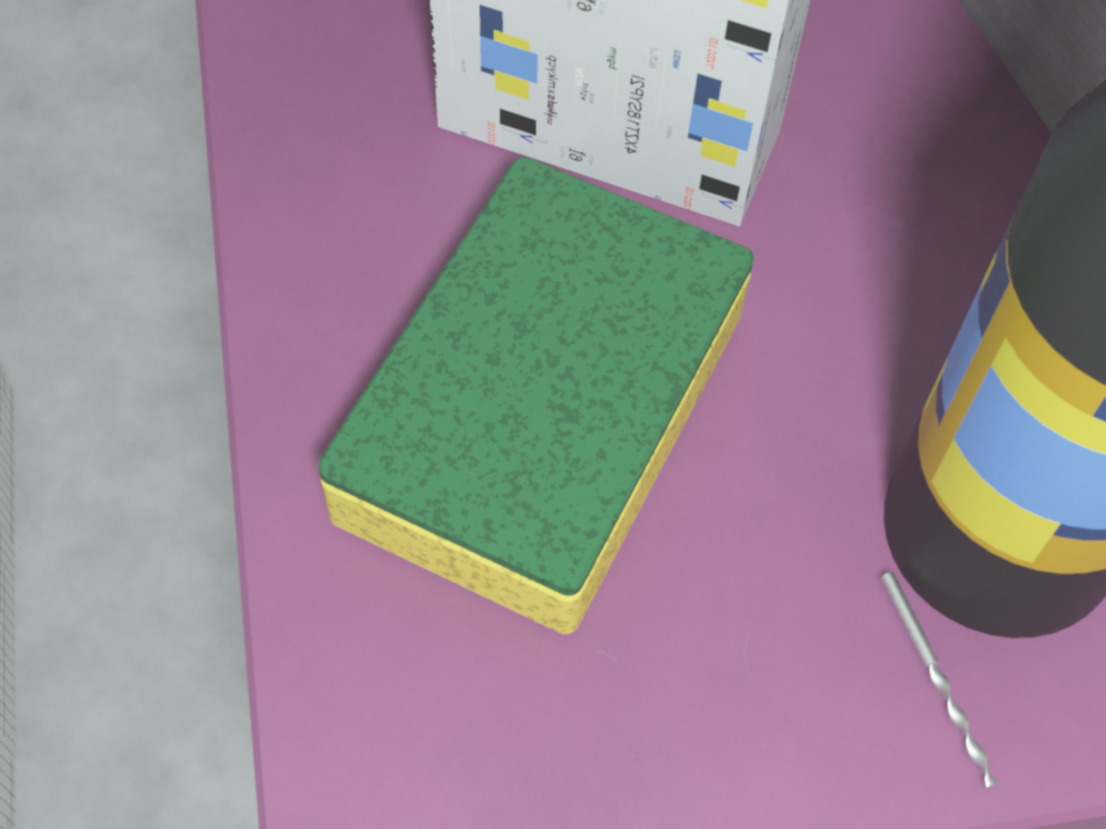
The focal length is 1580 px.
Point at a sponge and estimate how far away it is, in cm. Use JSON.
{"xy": [537, 392], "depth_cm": 38.3}
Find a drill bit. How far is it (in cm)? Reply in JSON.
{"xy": [935, 671], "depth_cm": 38.0}
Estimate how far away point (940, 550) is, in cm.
37.1
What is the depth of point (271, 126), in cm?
46.0
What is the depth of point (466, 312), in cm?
39.4
